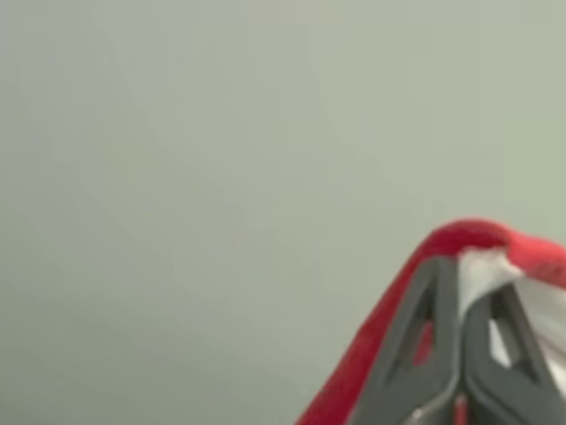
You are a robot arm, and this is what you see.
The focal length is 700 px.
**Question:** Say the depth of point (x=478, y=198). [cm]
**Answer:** approximately 61.8 cm

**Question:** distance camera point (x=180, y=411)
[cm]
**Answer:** approximately 68.8 cm

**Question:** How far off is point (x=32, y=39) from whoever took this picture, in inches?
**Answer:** approximately 20.6 in

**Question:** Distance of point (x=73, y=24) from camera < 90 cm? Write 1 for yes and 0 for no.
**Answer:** 1

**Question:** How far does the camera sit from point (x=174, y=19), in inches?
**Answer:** approximately 20.6 in

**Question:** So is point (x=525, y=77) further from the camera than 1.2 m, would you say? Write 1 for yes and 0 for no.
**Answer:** 0

